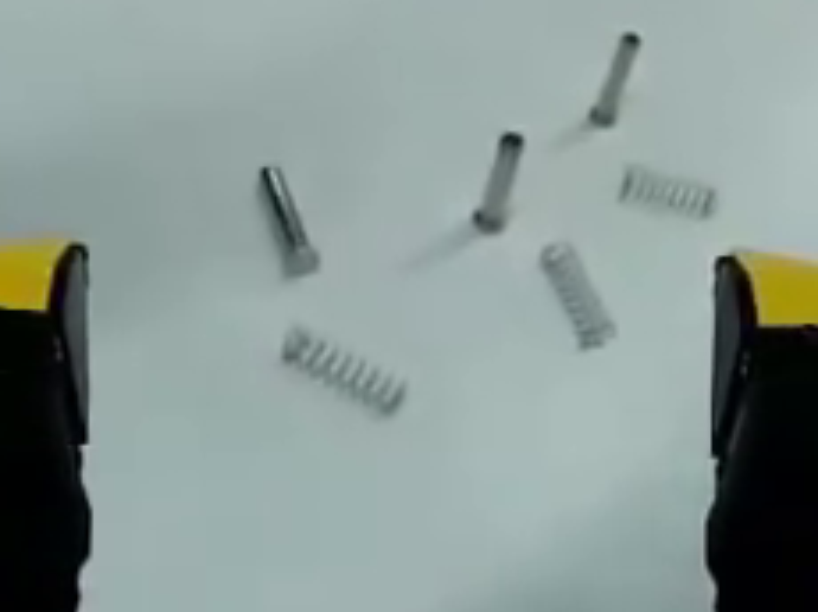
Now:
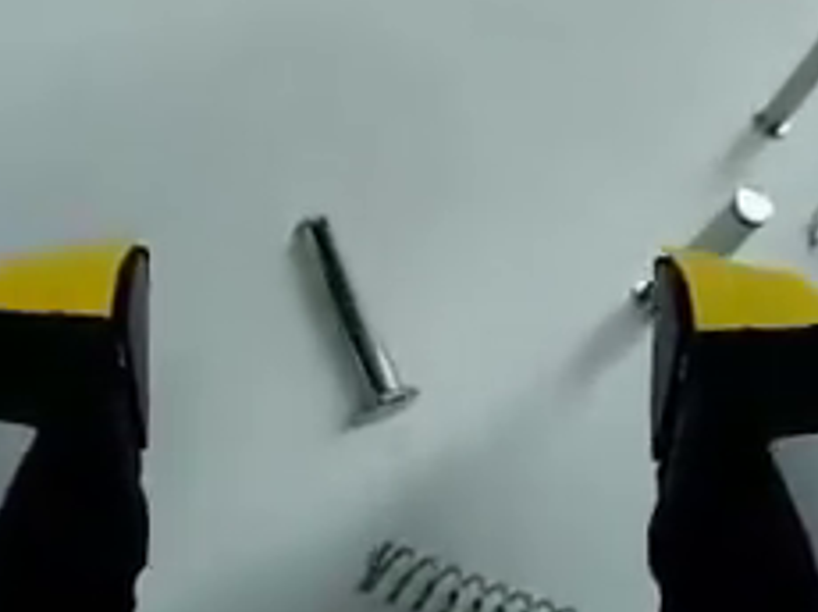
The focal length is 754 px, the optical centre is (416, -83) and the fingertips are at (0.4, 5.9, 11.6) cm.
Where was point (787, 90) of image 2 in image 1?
[608, 89]
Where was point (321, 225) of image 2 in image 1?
[271, 170]
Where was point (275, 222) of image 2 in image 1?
[246, 182]
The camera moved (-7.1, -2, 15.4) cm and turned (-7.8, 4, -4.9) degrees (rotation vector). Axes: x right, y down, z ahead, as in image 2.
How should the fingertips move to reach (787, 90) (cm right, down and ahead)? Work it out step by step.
Match in image 1: (608, 89)
Lens distortion: too large to triangulate
Depth by eye ≈ 26.2 cm
Right of the camera ≈ 14.4 cm
Down from the camera ≈ 6.7 cm
From the fingertips = (right, down, depth) - fingertips = (14.4, 6.7, 26.2) - (0.4, 5.9, 11.6) = (14.0, 0.8, 14.6) cm
Between the fingers? no
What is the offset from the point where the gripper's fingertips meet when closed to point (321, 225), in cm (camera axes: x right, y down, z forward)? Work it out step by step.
Match in image 1: (271, 170)
Lens distortion: noticeable, but triangulation still works here
Without the rotation = (271, 170) rotated by (7.8, -4, 4.9) degrees = (205, 48)
Shift in y = 48 - 225 = -177 px
Pixels from centre = 48 - (-83) = 131 px
Depth = (focal length · move down - pixels from centre · move ahead) / shift = (754 · (-2) - 131 · 15.4) / (-177) = (-1508 - 2017.4) / (-177) = -3525.4 / (-177) = 19.9 cm
Right of the camera ≈ -2.7 cm
Down from the camera ≈ 8.7 cm
From the fingertips = (right, down, depth) - fingertips = (-2.7, 8.7, 19.9) - (0.4, 5.9, 11.6) = (-3.1, 2.8, 8.3) cm
Between the fingers? no
